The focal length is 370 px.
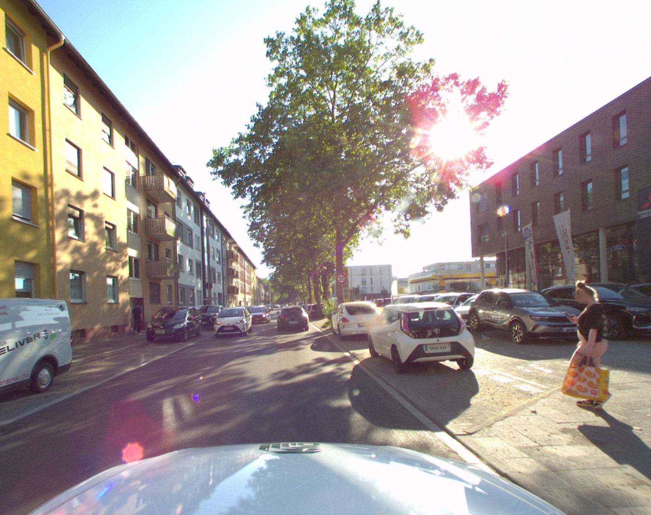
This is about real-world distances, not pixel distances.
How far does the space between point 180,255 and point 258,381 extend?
26375mm

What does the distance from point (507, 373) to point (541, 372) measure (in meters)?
0.64

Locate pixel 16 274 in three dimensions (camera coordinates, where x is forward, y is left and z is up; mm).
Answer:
(11702, 10779, -521)

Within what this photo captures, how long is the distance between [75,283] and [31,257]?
486 cm

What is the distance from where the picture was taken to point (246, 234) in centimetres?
3279

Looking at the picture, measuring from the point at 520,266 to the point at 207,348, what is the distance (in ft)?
102

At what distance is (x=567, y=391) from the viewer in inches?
206

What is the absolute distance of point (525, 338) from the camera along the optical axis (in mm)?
11290

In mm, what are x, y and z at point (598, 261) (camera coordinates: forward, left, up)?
(27618, -18272, -484)

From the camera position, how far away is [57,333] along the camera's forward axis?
7.18 meters

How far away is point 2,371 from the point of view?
222 inches

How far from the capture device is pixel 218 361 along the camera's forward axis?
405 inches

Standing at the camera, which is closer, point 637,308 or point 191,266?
point 637,308

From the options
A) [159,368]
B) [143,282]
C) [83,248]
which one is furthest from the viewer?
[143,282]

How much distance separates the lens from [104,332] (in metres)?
16.9

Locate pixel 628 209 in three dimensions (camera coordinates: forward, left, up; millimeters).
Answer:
(24641, -17667, 2594)

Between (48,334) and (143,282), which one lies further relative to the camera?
(143,282)

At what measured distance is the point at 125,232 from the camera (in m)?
20.4

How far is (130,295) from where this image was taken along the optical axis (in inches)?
806

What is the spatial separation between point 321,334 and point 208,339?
584 cm

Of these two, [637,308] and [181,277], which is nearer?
[637,308]

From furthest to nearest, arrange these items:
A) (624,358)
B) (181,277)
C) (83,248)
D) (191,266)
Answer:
(191,266)
(181,277)
(83,248)
(624,358)

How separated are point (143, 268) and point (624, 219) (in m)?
29.7
